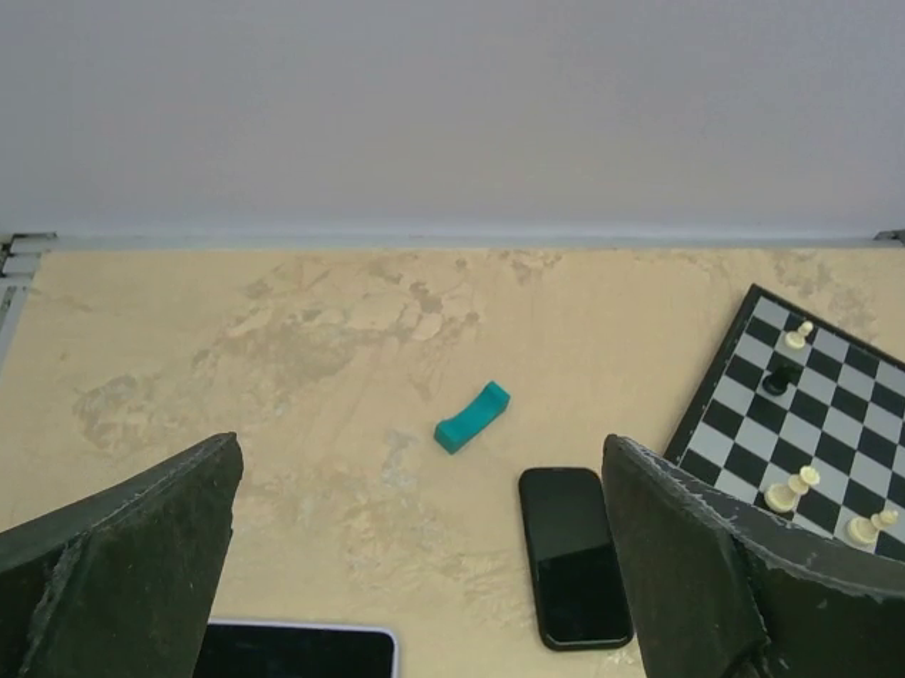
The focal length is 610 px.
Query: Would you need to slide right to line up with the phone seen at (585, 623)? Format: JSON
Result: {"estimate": true}
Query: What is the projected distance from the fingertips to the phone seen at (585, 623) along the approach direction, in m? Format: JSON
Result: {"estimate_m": 0.074}
